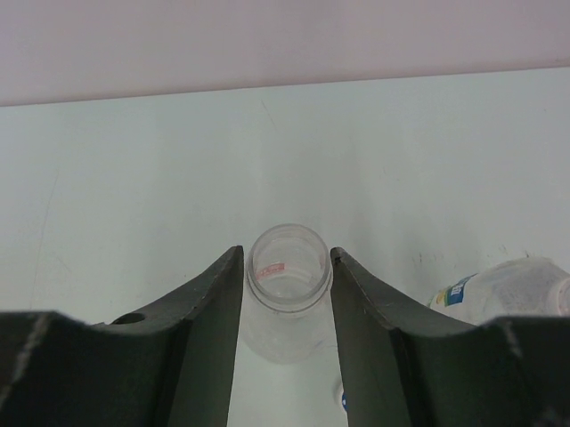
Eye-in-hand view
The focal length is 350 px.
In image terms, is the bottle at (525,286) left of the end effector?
no
